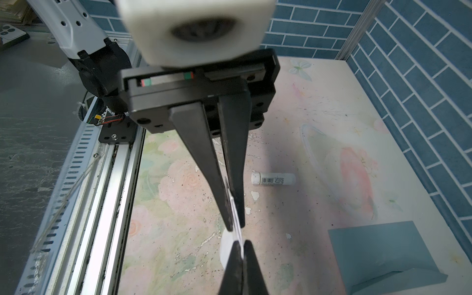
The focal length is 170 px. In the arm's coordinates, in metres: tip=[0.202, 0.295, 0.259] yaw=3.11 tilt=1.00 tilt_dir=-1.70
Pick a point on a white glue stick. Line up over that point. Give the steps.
White glue stick: at (259, 178)
Where the gripper would land: (218, 255)
Error right in the image: about 0.081 m
Error up in the image: about 0.136 m
Image right, in the arm's axes = (cos(yaw), sin(yaw)) = (cos(3.11), sin(3.11)) = (-1.000, 0.032)
Image up, in the arm's axes = (-sin(yaw), cos(yaw)) = (-0.032, -1.000)
Move = error right * image right + error up * image up = 0.081 * (-1.000, 0.032) + 0.136 * (-0.032, -1.000) = (-0.085, -0.133) m
Target = tip + move = (0.202, 0.295) + (-0.085, -0.133) = (0.117, 0.162) m
Length of the move = sqrt((-0.085)^2 + (-0.133)^2) = 0.158 m
Lined up to begin with (within 0.02 m)? 0.158 >= 0.02, so no
